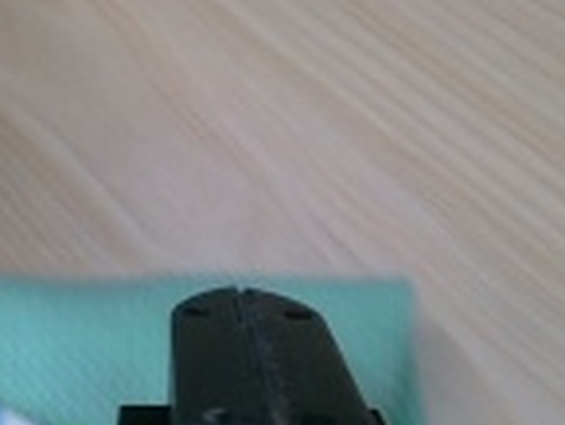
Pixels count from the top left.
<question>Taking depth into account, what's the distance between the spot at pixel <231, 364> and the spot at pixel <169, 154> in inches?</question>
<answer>5.1 inches.</answer>
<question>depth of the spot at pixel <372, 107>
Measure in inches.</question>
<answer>8.4 inches.</answer>
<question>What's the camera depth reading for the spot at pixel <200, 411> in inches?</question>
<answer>2.8 inches.</answer>
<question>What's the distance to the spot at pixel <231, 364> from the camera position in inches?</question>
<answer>3.2 inches.</answer>
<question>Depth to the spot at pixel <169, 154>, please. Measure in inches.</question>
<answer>8.0 inches.</answer>
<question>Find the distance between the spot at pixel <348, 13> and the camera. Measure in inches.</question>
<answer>9.2 inches.</answer>
